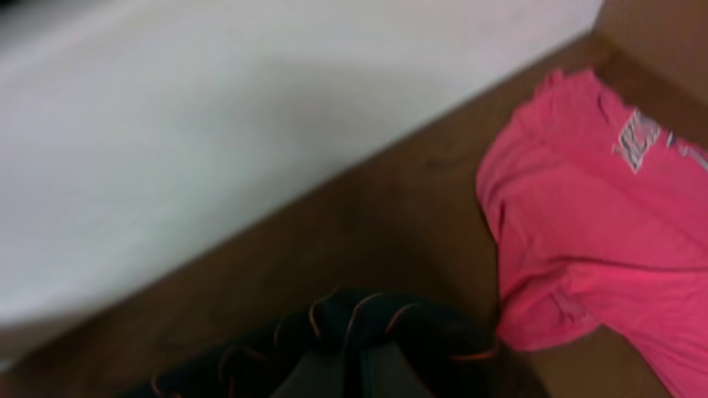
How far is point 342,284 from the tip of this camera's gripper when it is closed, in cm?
44.2

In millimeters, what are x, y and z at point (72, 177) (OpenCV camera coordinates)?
(-297, -21, 380)

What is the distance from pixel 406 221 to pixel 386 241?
0.144ft

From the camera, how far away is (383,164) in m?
0.608

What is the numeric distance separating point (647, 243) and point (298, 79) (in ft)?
1.608

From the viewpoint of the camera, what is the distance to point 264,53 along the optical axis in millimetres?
376

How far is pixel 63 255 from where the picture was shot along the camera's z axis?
45.5 centimetres

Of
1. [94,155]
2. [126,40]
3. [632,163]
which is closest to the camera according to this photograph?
[126,40]

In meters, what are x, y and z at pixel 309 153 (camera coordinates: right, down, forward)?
(-0.061, -0.065, 0.527)

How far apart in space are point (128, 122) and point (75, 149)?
5.9cm

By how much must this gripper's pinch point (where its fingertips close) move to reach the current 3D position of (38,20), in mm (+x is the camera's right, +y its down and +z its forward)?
(-243, -172, 182)

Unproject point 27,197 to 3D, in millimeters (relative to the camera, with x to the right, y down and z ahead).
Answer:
(-340, 0, 374)

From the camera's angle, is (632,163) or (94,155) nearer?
(94,155)

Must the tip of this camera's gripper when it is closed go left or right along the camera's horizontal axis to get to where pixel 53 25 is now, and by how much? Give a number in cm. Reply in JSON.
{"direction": "left", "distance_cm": 23.6}

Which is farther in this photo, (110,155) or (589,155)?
(589,155)

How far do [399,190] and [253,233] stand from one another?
0.825 feet

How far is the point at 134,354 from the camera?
0.545 metres

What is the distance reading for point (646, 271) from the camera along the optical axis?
1.461 ft

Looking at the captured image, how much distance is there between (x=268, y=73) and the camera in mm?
396

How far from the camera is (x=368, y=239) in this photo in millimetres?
551

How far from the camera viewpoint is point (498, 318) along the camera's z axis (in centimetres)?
46.2

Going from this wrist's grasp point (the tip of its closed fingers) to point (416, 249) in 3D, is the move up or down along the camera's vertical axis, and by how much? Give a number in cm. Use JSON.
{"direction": "down", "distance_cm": 4.2}

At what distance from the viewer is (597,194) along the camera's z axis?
501mm

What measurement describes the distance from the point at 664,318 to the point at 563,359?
12.7cm

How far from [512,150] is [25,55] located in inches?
22.96

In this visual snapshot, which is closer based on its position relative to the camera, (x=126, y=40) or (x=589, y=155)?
(x=126, y=40)

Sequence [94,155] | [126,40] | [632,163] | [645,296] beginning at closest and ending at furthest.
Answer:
[126,40]
[94,155]
[645,296]
[632,163]
